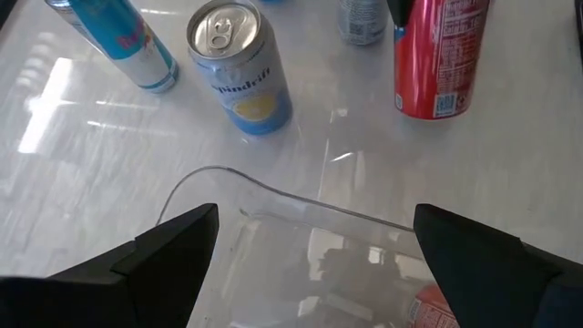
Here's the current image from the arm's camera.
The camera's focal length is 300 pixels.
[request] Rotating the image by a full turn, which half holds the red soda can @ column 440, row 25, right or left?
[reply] right
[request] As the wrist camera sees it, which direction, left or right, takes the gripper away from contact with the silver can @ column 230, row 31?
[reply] right
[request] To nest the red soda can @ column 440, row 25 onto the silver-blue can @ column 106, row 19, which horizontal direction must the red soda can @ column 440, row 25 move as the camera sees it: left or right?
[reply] left
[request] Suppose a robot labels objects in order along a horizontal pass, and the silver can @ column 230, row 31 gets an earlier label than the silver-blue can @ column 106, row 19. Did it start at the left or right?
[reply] right
